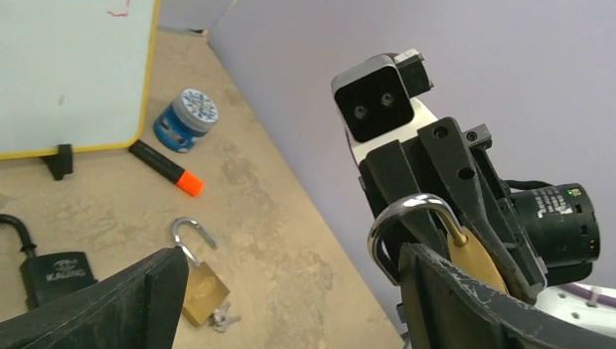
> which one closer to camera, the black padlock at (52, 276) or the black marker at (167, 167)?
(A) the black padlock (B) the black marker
A
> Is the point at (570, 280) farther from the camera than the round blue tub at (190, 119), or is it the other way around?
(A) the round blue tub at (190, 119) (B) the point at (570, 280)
A
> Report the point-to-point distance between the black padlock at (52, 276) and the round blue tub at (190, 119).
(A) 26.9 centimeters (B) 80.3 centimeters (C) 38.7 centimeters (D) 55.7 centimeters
A
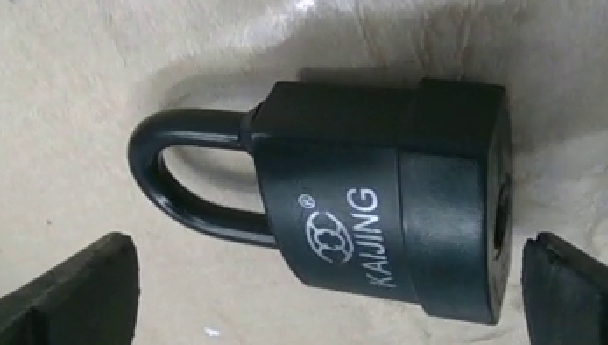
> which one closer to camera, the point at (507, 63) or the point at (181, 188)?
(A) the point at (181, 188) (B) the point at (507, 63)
B
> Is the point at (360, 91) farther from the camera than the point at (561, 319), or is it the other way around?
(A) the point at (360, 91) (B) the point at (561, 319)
A
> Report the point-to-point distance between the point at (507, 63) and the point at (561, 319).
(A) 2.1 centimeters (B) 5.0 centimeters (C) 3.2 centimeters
B
